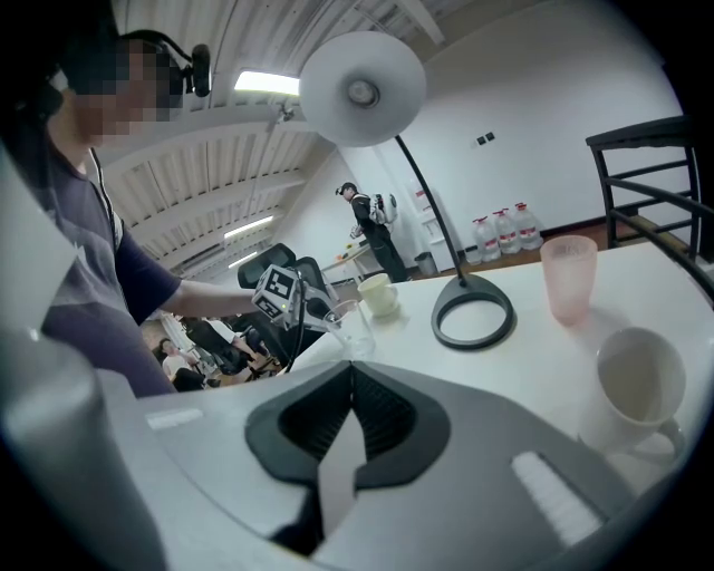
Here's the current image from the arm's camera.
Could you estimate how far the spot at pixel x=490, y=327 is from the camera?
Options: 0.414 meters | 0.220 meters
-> 0.220 meters
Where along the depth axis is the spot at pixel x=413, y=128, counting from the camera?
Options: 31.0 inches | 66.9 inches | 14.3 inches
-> 66.9 inches
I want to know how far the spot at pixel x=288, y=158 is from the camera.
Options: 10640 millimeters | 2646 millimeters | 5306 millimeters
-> 2646 millimeters
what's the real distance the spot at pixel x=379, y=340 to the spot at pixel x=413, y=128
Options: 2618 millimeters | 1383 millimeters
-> 2618 millimeters
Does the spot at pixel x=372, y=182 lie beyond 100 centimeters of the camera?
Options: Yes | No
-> Yes
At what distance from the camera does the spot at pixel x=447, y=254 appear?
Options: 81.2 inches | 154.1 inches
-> 81.2 inches
